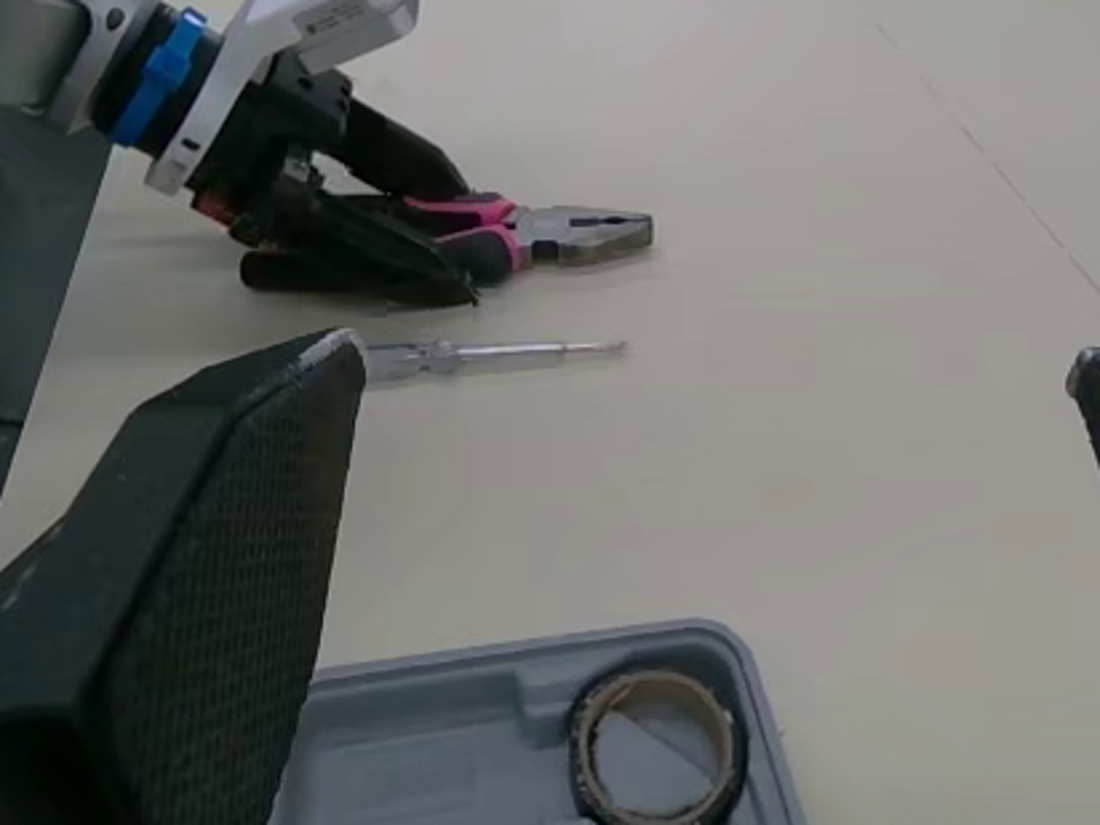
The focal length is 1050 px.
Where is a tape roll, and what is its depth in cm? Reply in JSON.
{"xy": [647, 799], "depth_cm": 23.8}
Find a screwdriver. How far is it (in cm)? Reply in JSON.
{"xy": [425, 356], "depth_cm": 35.2}
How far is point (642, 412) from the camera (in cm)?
34.5
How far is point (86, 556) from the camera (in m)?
0.061
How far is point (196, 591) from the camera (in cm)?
6.5
